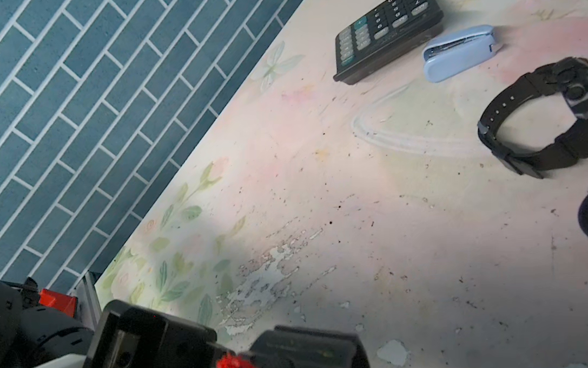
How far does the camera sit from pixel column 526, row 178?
12.8 inches

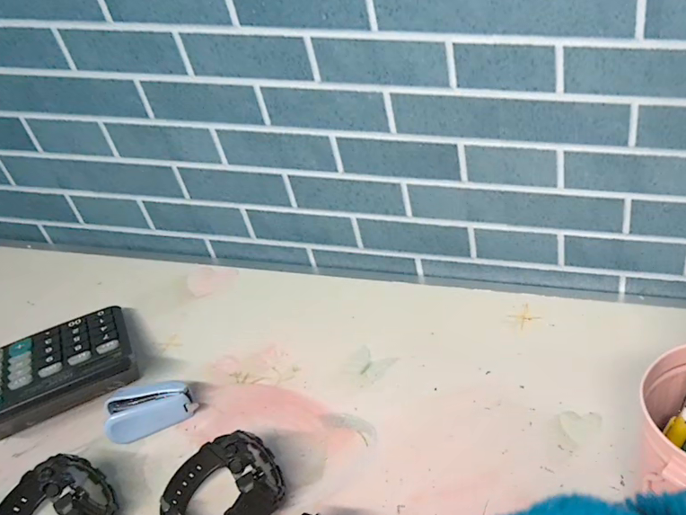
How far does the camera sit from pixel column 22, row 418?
22.7 inches

